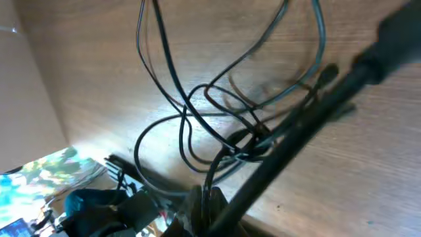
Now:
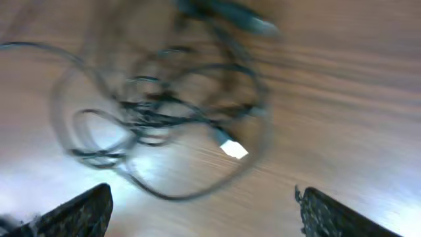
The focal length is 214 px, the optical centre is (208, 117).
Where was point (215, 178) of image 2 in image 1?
[279, 67]
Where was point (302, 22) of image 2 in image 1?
out of view
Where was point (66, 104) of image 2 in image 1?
[137, 39]
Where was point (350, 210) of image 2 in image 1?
on the gripper
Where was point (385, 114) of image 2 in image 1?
out of view
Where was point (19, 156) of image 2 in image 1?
[113, 99]
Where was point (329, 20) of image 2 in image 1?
out of view
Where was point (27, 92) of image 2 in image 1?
[109, 39]
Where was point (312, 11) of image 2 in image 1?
out of view
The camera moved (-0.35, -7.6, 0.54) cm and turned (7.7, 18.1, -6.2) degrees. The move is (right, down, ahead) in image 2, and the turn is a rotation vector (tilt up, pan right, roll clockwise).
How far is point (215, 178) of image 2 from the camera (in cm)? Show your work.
Match in image 1: (279, 67)
Lens distortion: small
Corrected for the turn = (279, 67) rotated by (-7.7, -18.1, 6.2) degrees = (211, 102)
Shift in y = 102 - 178 = -76 px
Pixels from centre = 102 - 117 = -15 px
Depth = (focal length × move down - pixels from centre × move ahead) / shift = (214 × (-7.6) - (-15) × 0.54) / (-76) = (-1626.4 - (-8.1)) / (-76) = -1618.3 / (-76) = 21.3 cm
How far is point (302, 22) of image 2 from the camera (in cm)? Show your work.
Match in image 1: out of view, so can't triangulate
Estimated depth ≈ 16.0 cm
